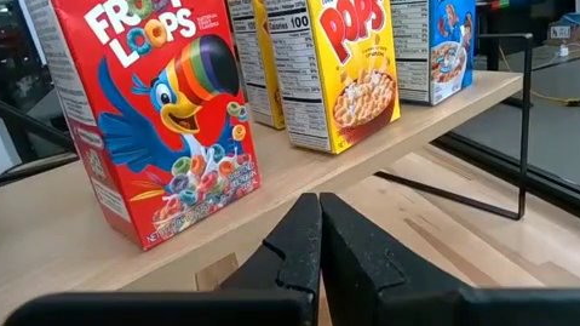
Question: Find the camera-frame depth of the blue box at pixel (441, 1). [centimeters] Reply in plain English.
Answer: 26.7 cm, roughly.

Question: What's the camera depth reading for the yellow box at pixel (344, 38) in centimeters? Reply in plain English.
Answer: Maybe 22.4 cm.

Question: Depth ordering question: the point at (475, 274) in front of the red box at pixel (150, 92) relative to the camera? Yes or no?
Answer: no

